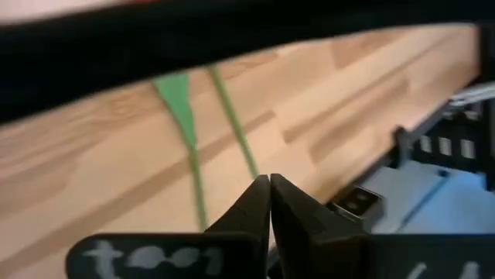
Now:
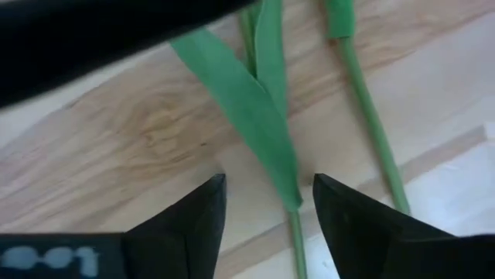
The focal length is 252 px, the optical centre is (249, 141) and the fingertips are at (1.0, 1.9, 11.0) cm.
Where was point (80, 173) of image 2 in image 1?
[69, 123]
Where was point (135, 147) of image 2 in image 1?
[105, 109]
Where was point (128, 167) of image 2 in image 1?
[100, 121]
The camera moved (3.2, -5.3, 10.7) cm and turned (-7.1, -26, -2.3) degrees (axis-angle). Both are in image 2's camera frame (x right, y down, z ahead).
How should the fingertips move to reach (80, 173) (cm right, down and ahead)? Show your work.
Same point in image 1: (69, 123)
Lens distortion: small
With the camera's turn undone = (69, 123) rotated by (7.1, 26, 2.3) degrees = (206, 93)
Shift in x = 206 - 80 = 126 px
Pixels from centre = 206 - 249 = -43 px
Depth = (focal length * move right - pixels from centre * move ahead) / shift = (252 * 3.2 - (-43) * 10.7) / 126 = (806.4 - (-460.1)) / 126 = 1266.5 / 126 = 10.1 cm
Right of the camera = (x - centre x) * depth / focal length = (80 - 249) * 10.1 / 252 = -6.8 cm
Down from the camera = (y - centre y) * depth / focal length = (173 - 141) * 10.1 / 252 = 1.3 cm
Offset = (right, down, depth) - fingertips = (-6.8, 1.3, 10.1) - (1.0, 1.9, 11.0) = (-7.8, -0.6, -0.9) cm
Between the fingers? no
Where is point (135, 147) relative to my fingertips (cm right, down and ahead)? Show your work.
Same point in image 1: (105, 109)
Lens distortion: small
With the camera's turn undone = (105, 109) rotated by (7.1, 26, 2.3) degrees = (233, 79)
Shift in x = 233 - 135 = 98 px
Pixels from centre = 233 - 249 = -16 px
Depth = (focal length * move right - pixels from centre * move ahead) / shift = (252 * 3.2 - (-16) * 10.7) / 98 = (806.4 - (-171.2)) / 98 = 977.6 / 98 = 10.0 cm
Right of the camera = (x - centre x) * depth / focal length = (135 - 249) * 10.0 / 252 = -4.5 cm
Down from the camera = (y - centre y) * depth / focal length = (147 - 141) * 10.0 / 252 = 0.2 cm
Offset = (right, down, depth) - fingertips = (-4.5, 0.2, 10.0) - (1.0, 1.9, 11.0) = (-5.5, -1.7, -1.0) cm
Between the fingers? no
